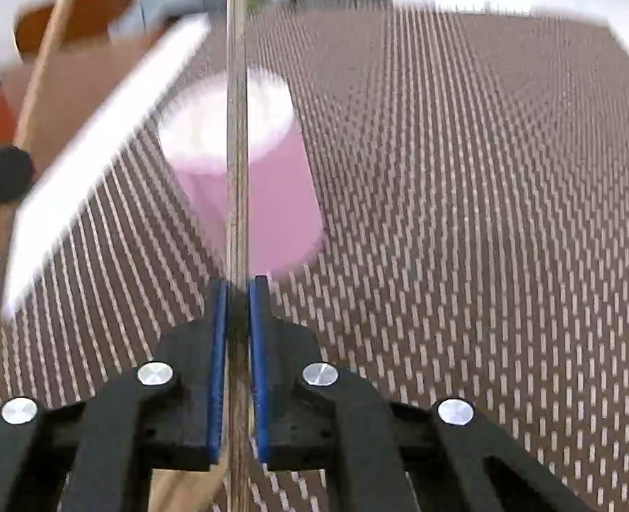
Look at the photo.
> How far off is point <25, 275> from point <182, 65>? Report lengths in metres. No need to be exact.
0.37 metres
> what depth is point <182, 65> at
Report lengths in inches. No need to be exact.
22 inches
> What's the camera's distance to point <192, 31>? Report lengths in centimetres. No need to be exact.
62 centimetres
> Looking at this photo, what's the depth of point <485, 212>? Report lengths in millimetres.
341 millimetres
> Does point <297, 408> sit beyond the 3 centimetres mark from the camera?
yep
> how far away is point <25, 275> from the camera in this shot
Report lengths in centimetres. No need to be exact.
37 centimetres
